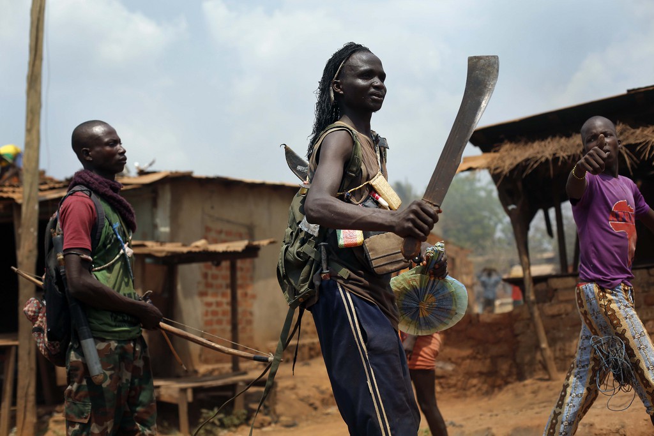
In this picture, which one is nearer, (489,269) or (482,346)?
(482,346)

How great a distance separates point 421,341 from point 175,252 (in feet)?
15.7

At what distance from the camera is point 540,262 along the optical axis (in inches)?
1656

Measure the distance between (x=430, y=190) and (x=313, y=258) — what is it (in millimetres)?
614

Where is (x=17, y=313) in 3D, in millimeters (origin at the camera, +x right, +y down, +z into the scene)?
(-5866, 1804, 12305)

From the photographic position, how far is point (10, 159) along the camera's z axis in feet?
39.5

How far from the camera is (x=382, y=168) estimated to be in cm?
276

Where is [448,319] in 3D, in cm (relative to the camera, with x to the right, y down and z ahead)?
(57, 47, 303)

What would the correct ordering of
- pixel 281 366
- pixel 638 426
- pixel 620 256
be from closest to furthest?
1. pixel 620 256
2. pixel 638 426
3. pixel 281 366

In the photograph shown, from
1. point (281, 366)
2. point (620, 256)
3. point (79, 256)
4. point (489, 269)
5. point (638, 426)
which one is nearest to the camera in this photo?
point (79, 256)

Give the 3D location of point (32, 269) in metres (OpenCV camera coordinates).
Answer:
(-3.51, 0.61, 7.74)

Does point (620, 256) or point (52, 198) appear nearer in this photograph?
point (620, 256)

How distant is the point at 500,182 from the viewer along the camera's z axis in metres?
9.00

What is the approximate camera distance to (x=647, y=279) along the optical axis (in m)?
8.03

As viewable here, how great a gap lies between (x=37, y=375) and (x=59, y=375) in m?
1.48

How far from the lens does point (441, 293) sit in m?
3.00

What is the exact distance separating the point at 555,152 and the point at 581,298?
4855 mm

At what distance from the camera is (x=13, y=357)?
794 cm

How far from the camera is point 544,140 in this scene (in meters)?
8.69

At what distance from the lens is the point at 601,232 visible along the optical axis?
145 inches

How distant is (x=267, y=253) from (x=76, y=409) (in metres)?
9.72

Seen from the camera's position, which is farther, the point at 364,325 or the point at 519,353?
the point at 519,353

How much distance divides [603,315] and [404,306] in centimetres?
128
